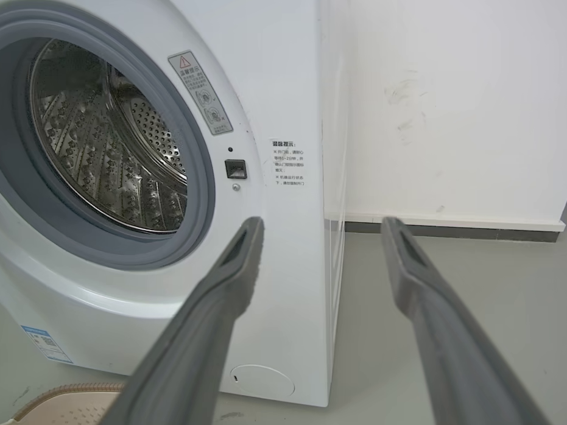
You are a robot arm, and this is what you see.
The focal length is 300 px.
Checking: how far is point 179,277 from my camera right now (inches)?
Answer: 18.3
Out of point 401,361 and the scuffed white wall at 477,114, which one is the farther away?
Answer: scuffed white wall at 477,114
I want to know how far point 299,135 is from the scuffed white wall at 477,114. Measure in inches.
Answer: 28.7
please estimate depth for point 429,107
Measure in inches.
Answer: 30.9
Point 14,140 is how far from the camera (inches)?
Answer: 17.9
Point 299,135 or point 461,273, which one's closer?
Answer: point 299,135
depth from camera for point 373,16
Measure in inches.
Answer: 28.0
